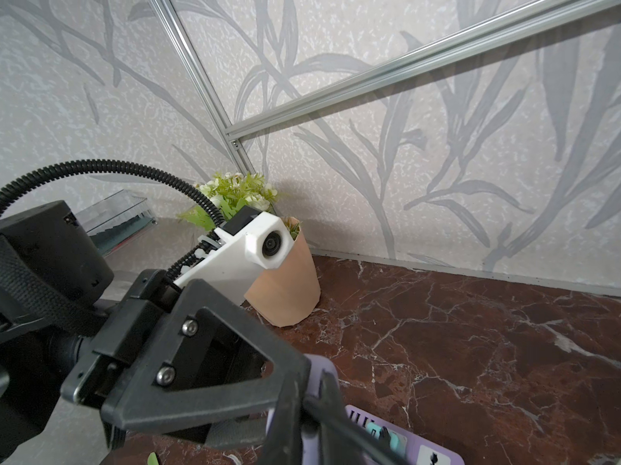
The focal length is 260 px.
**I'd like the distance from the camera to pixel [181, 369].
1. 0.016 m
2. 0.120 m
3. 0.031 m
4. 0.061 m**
2. 0.120 m

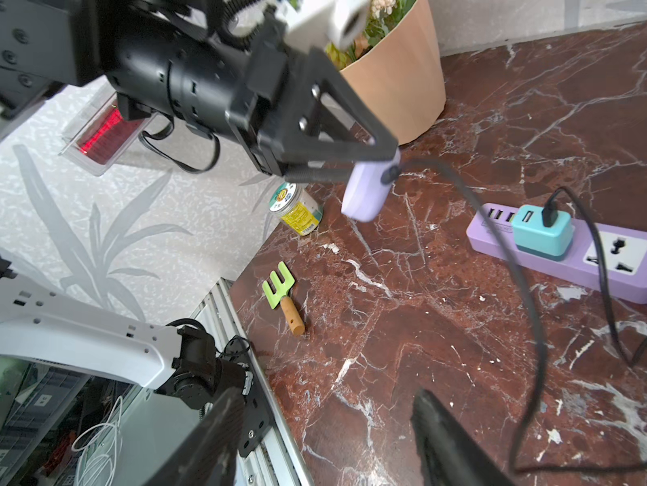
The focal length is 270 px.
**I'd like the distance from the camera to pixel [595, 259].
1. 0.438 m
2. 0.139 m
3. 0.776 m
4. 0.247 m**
4. 0.247 m

